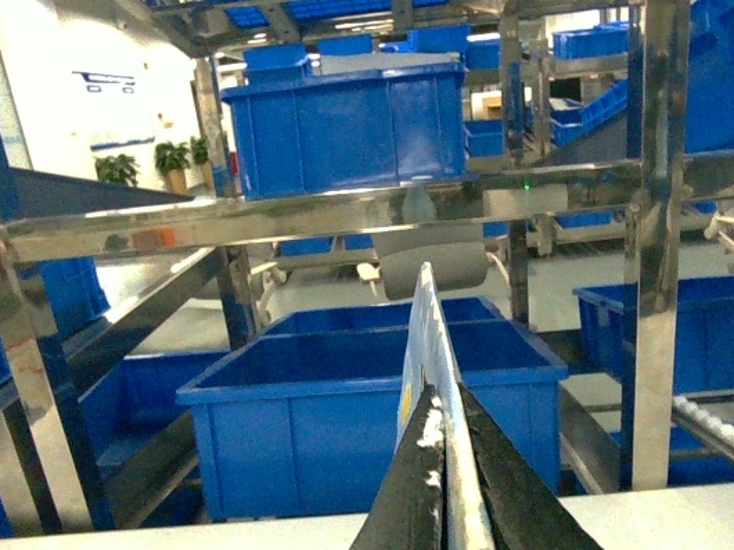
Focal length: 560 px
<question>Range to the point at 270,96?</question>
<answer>~80.5cm.</answer>
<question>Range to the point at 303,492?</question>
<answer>~69.2cm.</answer>
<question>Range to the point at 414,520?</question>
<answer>~6.7cm.</answer>
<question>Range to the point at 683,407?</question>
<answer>~93.9cm.</answer>
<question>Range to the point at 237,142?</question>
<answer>~83.3cm.</answer>
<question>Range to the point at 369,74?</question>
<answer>~77.3cm.</answer>
